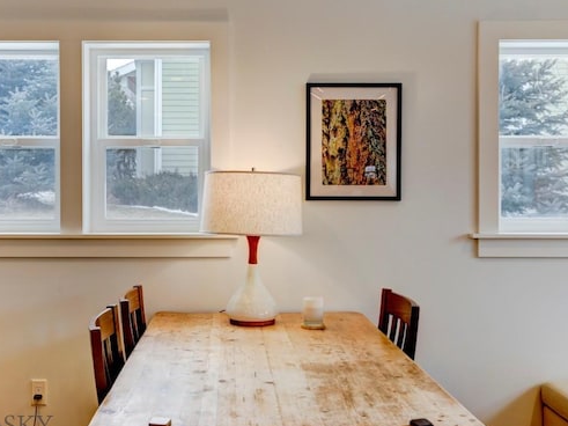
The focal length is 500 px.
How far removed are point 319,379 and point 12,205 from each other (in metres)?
1.70

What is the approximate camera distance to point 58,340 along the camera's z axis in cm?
220

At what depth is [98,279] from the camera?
7.21 ft

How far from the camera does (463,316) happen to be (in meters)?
2.25

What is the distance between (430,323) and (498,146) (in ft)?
2.76

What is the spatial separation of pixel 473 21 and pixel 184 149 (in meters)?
1.42

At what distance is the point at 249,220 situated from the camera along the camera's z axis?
1.81 m

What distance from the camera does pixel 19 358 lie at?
2189 millimetres

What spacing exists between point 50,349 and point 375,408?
1612mm

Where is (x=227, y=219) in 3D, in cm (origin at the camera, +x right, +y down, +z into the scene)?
(-21, 2, 182)

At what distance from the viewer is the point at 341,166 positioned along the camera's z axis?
221 centimetres

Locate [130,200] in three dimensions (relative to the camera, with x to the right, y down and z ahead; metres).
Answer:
(-0.71, -0.06, 2.31)

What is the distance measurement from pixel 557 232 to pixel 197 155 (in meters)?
1.69

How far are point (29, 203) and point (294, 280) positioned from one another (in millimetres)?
1265

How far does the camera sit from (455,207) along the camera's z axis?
2.24 meters

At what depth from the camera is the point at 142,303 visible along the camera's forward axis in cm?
205

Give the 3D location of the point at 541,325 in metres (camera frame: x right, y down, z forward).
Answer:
(1.15, 0.50, 2.25)

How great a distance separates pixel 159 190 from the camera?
91.2 inches
